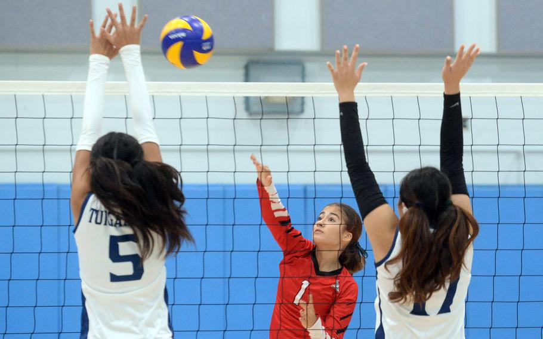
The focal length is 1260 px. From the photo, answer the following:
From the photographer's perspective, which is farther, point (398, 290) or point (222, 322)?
point (222, 322)

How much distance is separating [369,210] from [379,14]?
9964mm

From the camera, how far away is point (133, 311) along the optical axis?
4.25m

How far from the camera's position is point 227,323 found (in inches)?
466

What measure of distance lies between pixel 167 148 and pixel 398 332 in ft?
28.4

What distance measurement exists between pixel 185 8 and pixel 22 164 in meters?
2.51

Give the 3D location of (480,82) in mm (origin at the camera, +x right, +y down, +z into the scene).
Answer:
(2335, -976, 14125)

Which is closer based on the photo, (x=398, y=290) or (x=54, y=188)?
(x=398, y=290)

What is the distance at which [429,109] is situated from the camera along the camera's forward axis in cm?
1341

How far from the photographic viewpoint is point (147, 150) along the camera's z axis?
4.54m

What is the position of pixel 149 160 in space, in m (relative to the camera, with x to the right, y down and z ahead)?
(-0.43, -0.03, 4.47)

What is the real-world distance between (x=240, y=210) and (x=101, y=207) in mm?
7869

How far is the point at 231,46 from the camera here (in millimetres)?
13766

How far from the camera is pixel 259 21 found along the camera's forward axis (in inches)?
545

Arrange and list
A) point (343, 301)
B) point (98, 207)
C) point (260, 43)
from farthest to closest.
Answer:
1. point (260, 43)
2. point (343, 301)
3. point (98, 207)

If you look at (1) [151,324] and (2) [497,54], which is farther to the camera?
(2) [497,54]

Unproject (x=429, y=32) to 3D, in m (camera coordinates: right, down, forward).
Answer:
(1.76, -1.53, 14.10)

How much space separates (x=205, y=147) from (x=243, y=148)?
40 centimetres

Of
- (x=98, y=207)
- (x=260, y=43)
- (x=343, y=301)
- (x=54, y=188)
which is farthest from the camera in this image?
(x=260, y=43)

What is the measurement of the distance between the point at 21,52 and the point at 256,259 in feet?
11.9

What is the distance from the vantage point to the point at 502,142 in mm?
13773

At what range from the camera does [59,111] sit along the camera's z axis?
1297 cm

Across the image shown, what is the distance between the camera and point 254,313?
1166 cm
